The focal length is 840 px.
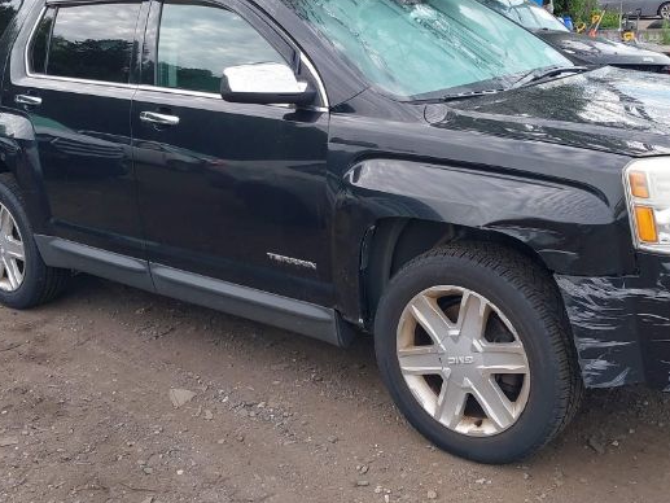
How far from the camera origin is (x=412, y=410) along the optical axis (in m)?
3.29

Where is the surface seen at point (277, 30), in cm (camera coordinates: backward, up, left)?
(-347, 93, 24)

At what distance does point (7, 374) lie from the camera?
433cm

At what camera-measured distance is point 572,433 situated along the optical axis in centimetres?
335

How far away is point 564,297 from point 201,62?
1.96 metres

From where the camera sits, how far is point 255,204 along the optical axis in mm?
3540

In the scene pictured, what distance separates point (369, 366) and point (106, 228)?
149 centimetres

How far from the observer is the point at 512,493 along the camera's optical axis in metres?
3.03

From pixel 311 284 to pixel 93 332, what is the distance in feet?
5.82

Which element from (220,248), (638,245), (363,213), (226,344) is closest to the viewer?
(638,245)

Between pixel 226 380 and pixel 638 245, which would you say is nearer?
pixel 638 245

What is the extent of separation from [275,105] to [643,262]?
1.60 meters

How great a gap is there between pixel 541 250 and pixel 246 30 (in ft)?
5.48

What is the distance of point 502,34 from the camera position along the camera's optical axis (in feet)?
13.5

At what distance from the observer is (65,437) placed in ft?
12.1

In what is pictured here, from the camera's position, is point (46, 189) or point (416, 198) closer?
point (416, 198)

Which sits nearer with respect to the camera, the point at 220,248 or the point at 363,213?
the point at 363,213

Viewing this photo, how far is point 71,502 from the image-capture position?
3239mm

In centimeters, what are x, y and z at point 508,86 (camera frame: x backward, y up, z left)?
(-357, 72, -76)

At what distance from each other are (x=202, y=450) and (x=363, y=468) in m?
0.68

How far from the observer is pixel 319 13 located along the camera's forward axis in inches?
139

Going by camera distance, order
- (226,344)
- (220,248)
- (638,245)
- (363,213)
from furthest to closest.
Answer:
(226,344) → (220,248) → (363,213) → (638,245)

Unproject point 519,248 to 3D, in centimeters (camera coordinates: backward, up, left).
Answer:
(-297, 1, -66)
